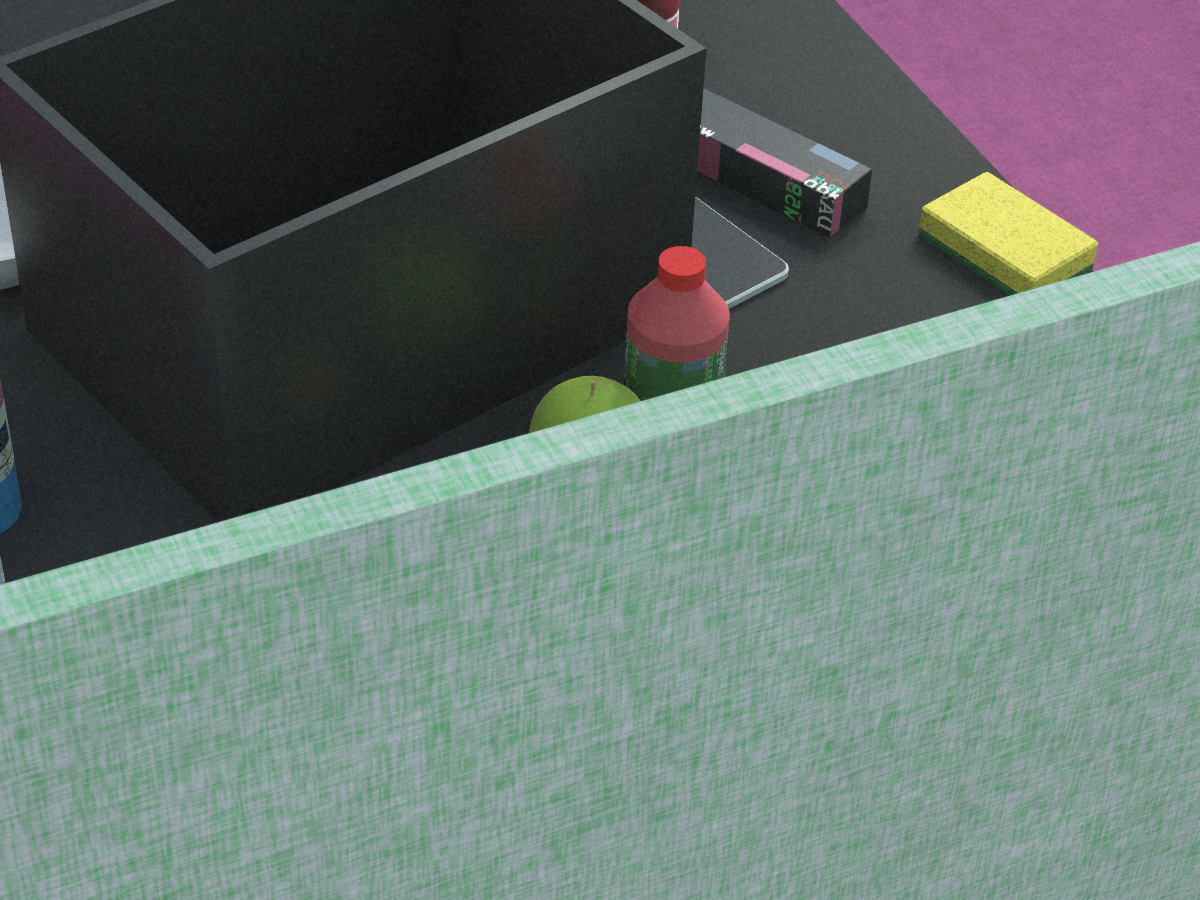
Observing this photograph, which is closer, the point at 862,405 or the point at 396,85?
the point at 862,405

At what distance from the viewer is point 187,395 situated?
1.537 m

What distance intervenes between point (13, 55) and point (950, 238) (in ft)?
2.211

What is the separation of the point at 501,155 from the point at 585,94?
2.87 inches

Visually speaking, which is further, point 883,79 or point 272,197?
point 883,79

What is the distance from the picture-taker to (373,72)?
1788 millimetres

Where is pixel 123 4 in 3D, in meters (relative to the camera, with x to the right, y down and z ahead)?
(-0.388, -0.363, 2.023)

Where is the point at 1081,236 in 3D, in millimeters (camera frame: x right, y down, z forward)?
(348, -154, 1796)

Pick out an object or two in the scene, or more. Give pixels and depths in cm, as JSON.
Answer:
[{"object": "box", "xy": [780, 167], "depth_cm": 182.8}, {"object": "bottle", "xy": [675, 328], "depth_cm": 158.1}]

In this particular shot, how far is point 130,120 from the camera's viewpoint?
1.665 meters

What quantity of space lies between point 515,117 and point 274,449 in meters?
0.384

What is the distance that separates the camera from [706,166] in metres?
1.872

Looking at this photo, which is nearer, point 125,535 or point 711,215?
point 125,535

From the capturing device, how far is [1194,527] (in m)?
1.074

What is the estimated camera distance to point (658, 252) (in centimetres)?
170.2

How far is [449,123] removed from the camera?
187.1 centimetres

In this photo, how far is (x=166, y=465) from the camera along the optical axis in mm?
1618

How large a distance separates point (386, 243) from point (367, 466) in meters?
0.176
